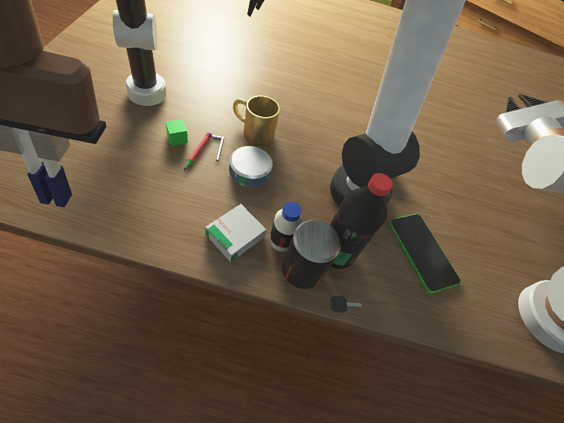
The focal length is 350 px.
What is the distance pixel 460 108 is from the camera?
971 millimetres

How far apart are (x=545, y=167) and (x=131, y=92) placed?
0.805 meters

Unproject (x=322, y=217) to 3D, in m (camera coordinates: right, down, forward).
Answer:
(0.079, 0.012, 0.684)

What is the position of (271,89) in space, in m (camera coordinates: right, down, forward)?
(-0.027, -0.304, 0.876)

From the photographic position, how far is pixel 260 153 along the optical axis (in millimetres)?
703

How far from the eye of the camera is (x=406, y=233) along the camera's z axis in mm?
687

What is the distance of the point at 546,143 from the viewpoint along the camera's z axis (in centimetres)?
60.7

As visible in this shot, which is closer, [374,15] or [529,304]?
[529,304]

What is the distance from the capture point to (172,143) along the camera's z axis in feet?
2.347

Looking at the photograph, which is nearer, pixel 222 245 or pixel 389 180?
pixel 389 180

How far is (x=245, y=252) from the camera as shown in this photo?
2.017ft

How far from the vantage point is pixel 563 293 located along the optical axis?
56.8 centimetres

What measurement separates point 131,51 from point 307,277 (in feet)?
1.797

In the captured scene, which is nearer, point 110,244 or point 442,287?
point 110,244

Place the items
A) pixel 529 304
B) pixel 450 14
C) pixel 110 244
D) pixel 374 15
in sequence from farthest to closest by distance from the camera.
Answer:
pixel 374 15, pixel 529 304, pixel 110 244, pixel 450 14

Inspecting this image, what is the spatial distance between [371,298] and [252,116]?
0.414 m

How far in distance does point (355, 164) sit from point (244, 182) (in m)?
0.212

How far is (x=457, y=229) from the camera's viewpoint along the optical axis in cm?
72.5

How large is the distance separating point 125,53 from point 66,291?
0.948 meters

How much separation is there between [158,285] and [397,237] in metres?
1.054

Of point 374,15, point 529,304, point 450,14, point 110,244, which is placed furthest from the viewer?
point 374,15

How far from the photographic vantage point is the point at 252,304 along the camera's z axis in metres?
1.431

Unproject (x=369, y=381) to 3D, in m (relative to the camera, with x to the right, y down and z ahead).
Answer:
(0.336, 0.651, 1.340)
